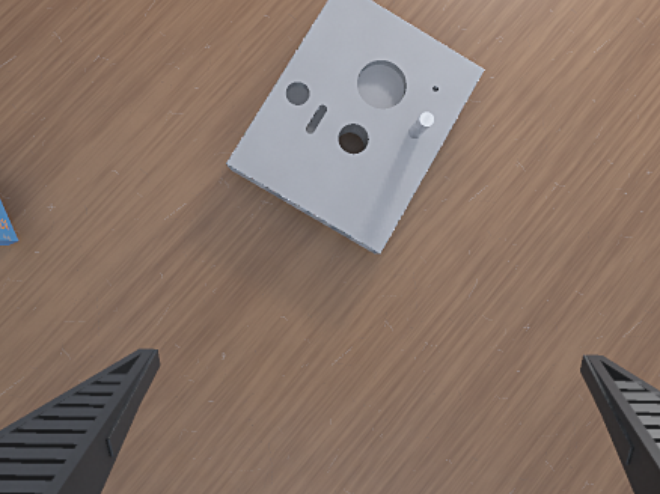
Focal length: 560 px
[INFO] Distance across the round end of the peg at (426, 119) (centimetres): 1
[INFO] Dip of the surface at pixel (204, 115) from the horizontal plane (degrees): 0
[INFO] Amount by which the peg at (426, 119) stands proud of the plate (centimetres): 4
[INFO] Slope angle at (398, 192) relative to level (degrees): 0
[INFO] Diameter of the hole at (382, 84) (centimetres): 3
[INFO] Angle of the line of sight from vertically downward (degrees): 3
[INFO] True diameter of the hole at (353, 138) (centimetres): 2
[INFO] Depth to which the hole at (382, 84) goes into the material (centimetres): 1
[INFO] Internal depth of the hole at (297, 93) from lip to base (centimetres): 1
